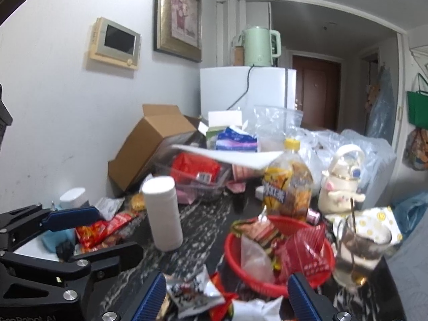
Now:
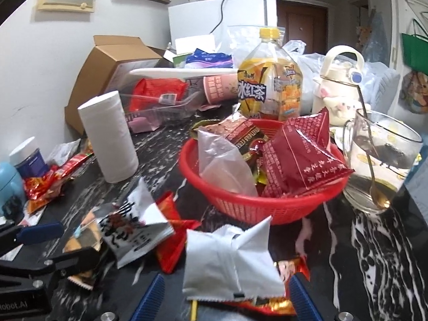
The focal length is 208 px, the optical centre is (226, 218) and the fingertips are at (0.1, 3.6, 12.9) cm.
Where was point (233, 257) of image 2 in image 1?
[261, 319]
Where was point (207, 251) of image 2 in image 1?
[247, 315]
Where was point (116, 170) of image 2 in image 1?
[167, 242]
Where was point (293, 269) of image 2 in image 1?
out of view
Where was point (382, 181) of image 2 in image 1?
[361, 265]
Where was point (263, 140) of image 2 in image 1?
[280, 238]
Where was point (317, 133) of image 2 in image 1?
[315, 242]
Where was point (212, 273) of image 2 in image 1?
out of view
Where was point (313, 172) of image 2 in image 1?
[309, 269]
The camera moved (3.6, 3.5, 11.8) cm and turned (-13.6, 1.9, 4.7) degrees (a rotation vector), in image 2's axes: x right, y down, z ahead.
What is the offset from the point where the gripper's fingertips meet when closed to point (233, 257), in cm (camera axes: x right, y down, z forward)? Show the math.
In image 1: (261, 319)
Lens distortion: too large to triangulate
Estimated depth ≈ 12.9 cm
Right of the camera = (x - centre x) * depth / focal length = (233 - 226) * 12.9 / 208 = 0.4 cm
Down from the camera = (y - centre y) * depth / focal length = (257 - 218) * 12.9 / 208 = 2.4 cm
Offset = (right, down, depth) - fingertips = (0.4, 2.4, 12.9) - (0.1, 3.6, 12.9) = (0.3, -1.2, 0.0) cm
Between the fingers? maybe
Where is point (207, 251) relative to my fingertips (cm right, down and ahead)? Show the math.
In image 1: (247, 315)
Lens distortion: too large to triangulate
Estimated depth ≈ 13.6 cm
Right of the camera = (x - centre x) * depth / focal length = (207 - 226) * 13.6 / 208 = -1.2 cm
Down from the camera = (y - centre y) * depth / focal length = (251 - 218) * 13.6 / 208 = 2.2 cm
Offset = (right, down, depth) - fingertips = (-1.2, 2.2, 13.6) - (0.1, 3.6, 12.9) = (-1.3, -1.4, 0.7) cm
Between the fingers? maybe
